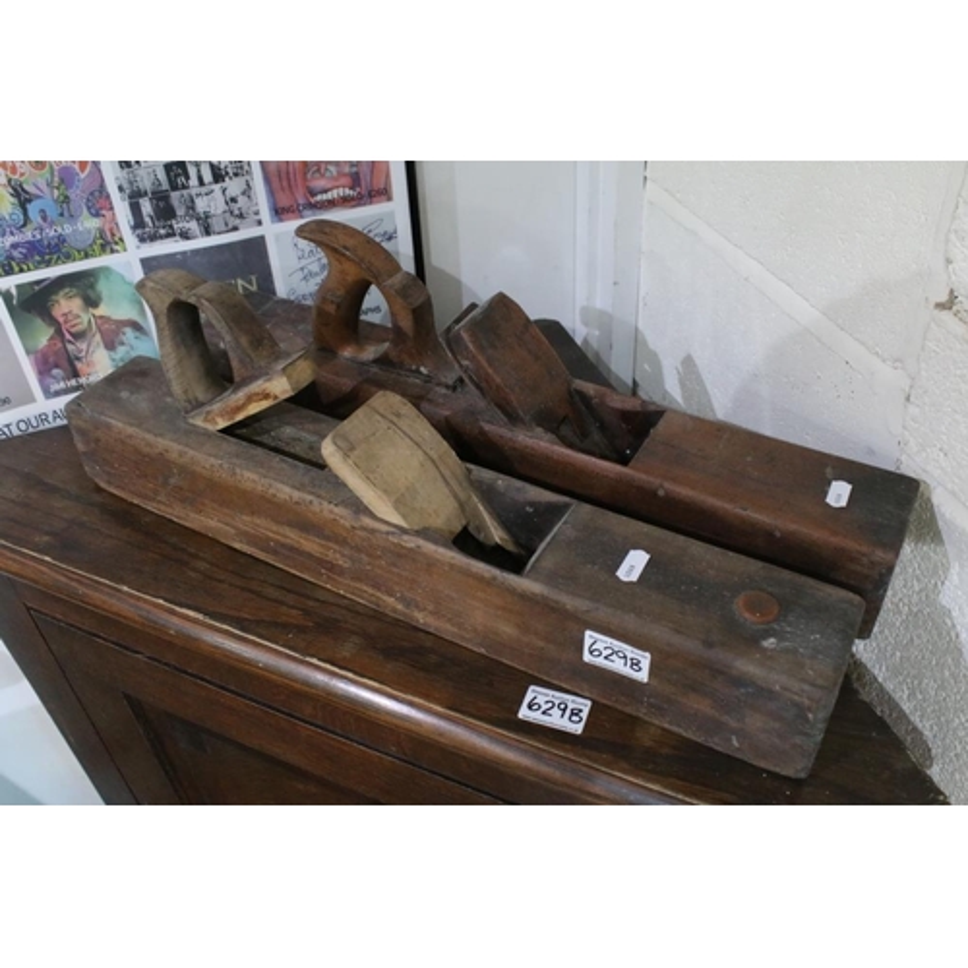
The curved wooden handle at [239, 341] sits 98.2 cm from the camera.
